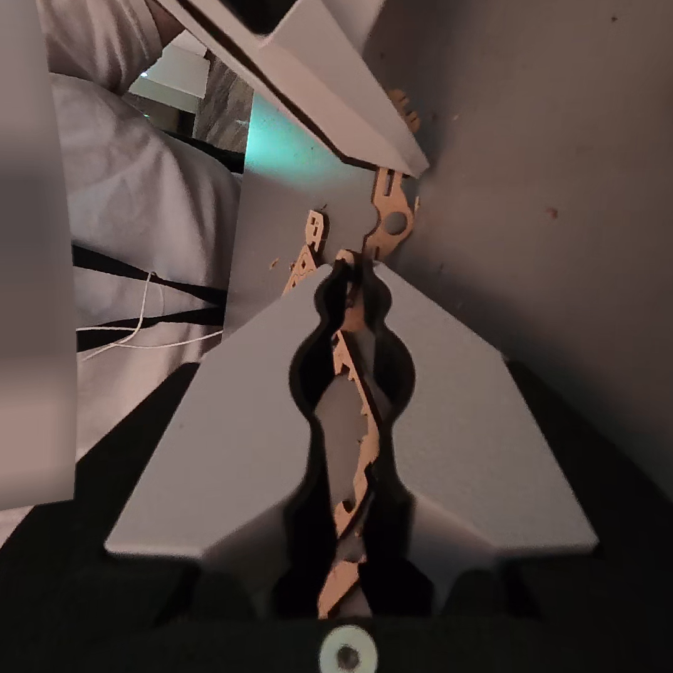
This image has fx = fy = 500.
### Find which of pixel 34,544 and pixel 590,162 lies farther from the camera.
Pixel 590,162

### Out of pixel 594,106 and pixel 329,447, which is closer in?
Pixel 594,106

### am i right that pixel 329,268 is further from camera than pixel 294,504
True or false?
True

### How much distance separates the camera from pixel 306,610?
18.1 centimeters

